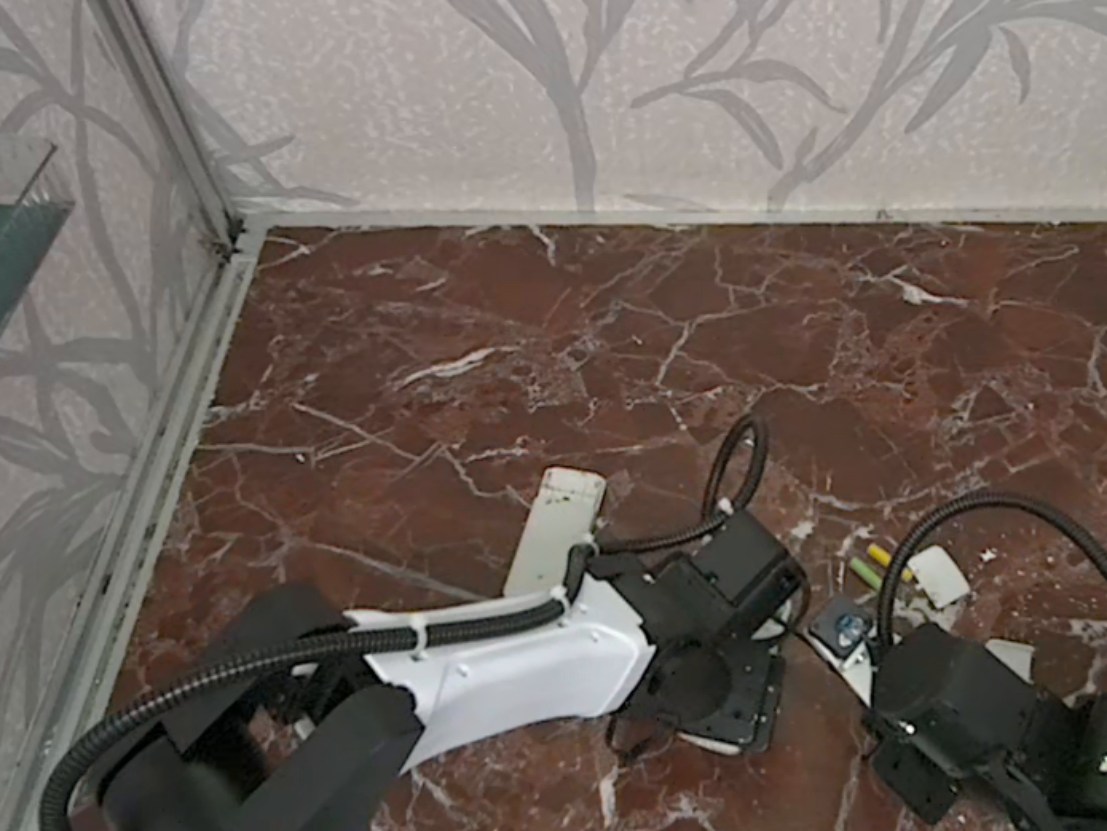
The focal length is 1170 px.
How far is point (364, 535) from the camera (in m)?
1.01
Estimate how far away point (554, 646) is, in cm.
57.5
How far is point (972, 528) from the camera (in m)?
1.01
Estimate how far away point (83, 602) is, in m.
1.02
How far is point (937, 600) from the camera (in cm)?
96.8
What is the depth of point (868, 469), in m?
1.06
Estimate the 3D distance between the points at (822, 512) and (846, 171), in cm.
40.1
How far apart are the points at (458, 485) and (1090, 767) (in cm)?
62.5
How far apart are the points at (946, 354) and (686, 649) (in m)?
0.56
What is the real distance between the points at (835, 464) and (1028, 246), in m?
0.35
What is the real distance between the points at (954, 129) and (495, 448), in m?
0.56
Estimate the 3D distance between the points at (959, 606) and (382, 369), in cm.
57.9
